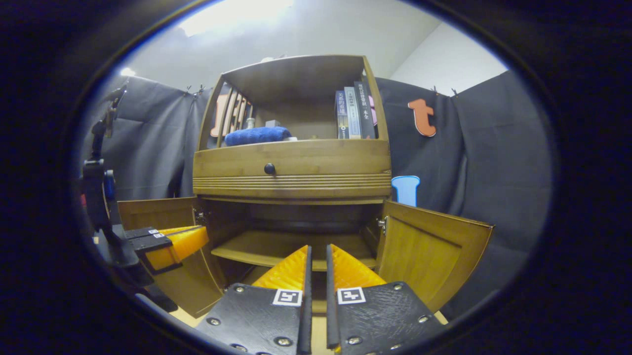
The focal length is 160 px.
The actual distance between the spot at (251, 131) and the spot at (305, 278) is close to 43.0 centimetres.
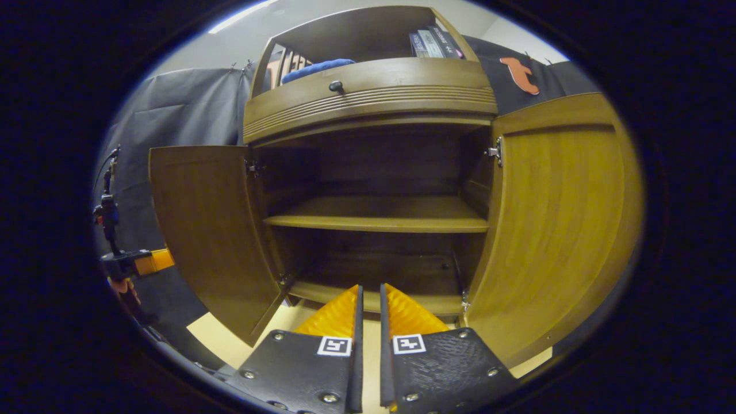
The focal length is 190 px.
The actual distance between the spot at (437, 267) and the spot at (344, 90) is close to 67.5 centimetres.
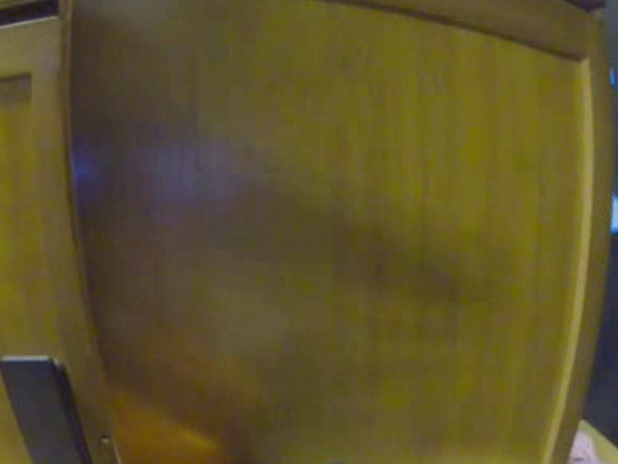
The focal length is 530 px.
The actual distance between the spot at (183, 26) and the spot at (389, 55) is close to 6.1 centimetres.
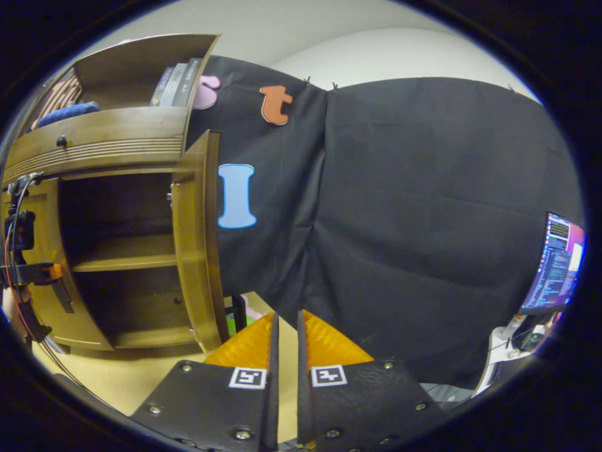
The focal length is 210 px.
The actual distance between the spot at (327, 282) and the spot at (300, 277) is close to 16.6 centimetres.
